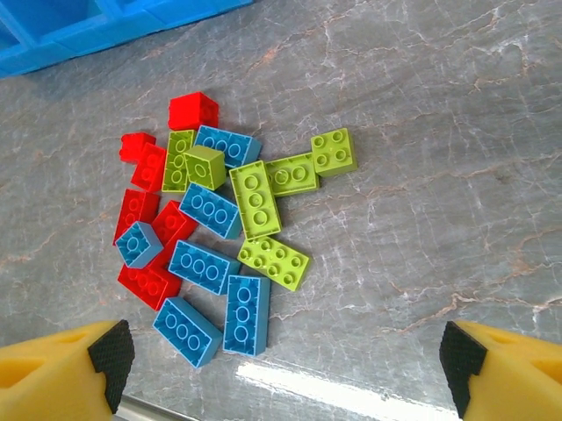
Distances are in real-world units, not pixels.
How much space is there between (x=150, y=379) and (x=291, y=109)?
12.02 inches

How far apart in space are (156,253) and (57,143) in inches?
11.04

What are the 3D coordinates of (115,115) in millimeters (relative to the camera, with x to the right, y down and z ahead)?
(-215, -117, 433)

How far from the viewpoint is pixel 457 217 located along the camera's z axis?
0.251 metres

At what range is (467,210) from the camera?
0.817ft

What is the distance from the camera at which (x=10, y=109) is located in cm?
54.5

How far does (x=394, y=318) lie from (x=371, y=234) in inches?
2.60

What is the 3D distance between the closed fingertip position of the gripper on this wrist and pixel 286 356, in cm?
21.7

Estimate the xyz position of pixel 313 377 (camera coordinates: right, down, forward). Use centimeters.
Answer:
(2.4, 13.9, 27.8)

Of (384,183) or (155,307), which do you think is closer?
(384,183)

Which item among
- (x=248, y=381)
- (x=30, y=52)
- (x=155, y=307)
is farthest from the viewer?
(x=30, y=52)

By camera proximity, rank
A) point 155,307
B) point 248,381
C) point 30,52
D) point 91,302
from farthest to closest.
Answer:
point 30,52 → point 91,302 → point 155,307 → point 248,381

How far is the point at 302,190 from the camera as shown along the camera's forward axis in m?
0.294

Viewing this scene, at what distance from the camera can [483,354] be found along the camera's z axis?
75 millimetres

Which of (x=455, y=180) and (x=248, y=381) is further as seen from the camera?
(x=248, y=381)

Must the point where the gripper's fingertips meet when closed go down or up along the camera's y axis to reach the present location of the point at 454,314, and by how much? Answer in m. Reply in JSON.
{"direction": "down", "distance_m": 0.041}

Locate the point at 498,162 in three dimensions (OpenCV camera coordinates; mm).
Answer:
(154, -32, 245)

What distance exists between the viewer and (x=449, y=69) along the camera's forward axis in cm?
27.0

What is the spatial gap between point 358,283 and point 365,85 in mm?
169

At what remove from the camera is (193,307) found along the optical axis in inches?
13.28

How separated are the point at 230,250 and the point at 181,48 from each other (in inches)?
9.81

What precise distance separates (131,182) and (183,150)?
99 millimetres

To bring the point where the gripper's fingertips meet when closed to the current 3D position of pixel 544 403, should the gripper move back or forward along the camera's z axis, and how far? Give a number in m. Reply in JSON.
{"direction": "back", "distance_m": 0.035}

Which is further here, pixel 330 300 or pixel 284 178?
pixel 284 178

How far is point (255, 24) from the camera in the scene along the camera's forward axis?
360 millimetres

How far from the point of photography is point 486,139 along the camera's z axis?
0.822ft

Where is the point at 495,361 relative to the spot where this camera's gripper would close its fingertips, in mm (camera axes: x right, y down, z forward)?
(44, -3, -23)
